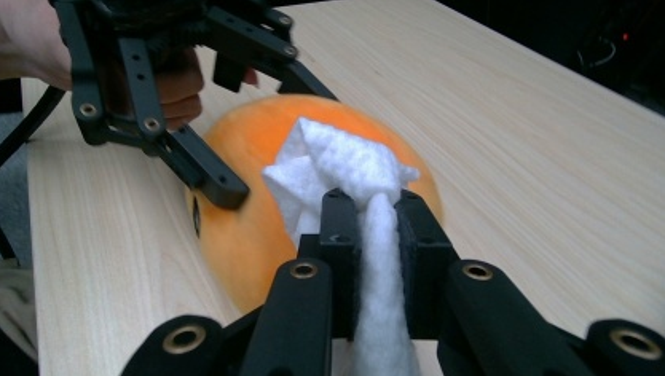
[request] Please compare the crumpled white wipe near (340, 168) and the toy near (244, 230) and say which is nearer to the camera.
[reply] Looks like the crumpled white wipe.
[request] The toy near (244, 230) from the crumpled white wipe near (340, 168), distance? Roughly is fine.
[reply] That's roughly 5 cm.
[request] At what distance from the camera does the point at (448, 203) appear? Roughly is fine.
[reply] That's 27 cm.
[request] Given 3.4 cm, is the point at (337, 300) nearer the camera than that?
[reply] No
